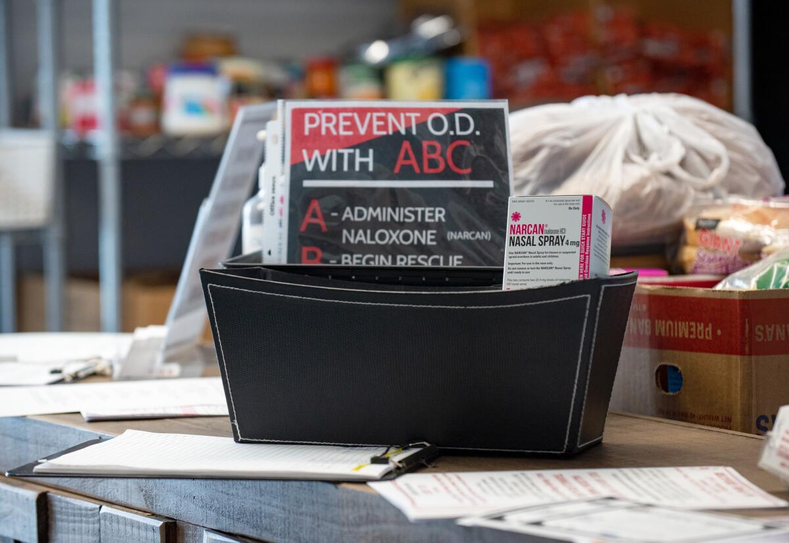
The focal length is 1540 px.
**Find the depth of the narcan nasal spray box at (x=556, y=240).**
1.25 m

**The black fabric basket — depth?**
1.23 m

**Which of pixel (x=316, y=144) and pixel (x=598, y=234) is at the front, depth-wise?**
pixel (x=598, y=234)

**how far between the clipboard at (x=397, y=469) and the narcan nasal spray box at (x=556, y=240)**
0.23 m

